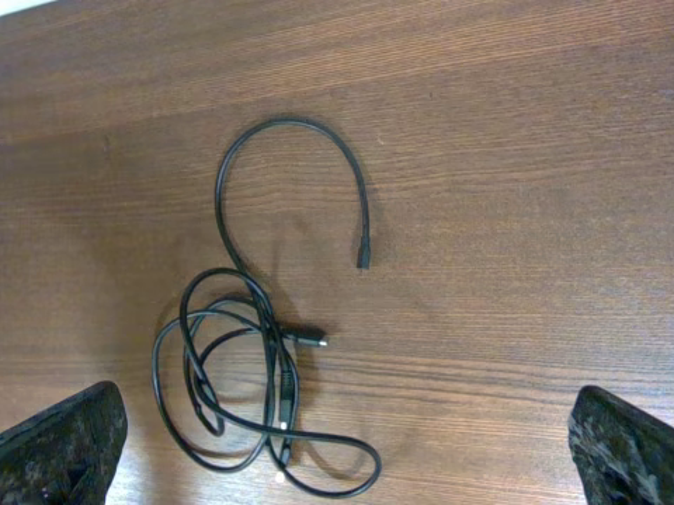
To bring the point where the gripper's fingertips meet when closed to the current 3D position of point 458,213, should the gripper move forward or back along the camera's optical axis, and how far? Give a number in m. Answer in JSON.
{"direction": "forward", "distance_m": 0.274}

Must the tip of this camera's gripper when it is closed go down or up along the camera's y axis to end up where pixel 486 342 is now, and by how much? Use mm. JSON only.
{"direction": "down", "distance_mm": 38}

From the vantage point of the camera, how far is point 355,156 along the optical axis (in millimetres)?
397

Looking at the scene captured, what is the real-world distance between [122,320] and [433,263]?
326 mm

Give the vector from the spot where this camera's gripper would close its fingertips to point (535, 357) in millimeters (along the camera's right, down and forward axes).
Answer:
(153, 47, 256)

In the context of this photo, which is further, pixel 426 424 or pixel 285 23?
pixel 285 23

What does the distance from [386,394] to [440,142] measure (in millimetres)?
217

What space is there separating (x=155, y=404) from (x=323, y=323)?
20.5cm

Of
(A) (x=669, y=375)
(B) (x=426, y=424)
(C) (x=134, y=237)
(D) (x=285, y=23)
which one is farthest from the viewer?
(C) (x=134, y=237)

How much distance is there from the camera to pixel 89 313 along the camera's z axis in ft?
1.620

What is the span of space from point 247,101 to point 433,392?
0.310m

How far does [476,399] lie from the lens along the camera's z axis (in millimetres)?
365

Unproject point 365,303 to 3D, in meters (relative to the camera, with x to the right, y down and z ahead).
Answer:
(0.025, 0.044, 0.395)

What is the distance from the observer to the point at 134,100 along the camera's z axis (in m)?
0.473

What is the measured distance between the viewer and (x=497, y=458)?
1.183 ft

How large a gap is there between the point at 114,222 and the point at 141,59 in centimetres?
17.1

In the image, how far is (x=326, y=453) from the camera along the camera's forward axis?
1.337ft

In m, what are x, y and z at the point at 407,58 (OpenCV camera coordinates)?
(0.060, -0.164, 0.382)

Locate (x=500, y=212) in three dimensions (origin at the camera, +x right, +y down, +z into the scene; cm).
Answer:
(13.0, -3.2, 35.9)

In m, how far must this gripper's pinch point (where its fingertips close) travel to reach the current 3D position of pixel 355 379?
0.313

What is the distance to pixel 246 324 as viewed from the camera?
16.91 inches

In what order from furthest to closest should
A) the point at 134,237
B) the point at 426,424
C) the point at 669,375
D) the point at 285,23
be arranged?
the point at 134,237 > the point at 285,23 > the point at 426,424 > the point at 669,375

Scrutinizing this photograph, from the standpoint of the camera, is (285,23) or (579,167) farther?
(285,23)

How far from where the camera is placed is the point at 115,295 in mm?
482

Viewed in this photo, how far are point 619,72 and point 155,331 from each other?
0.470 metres

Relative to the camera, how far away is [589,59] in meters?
0.337
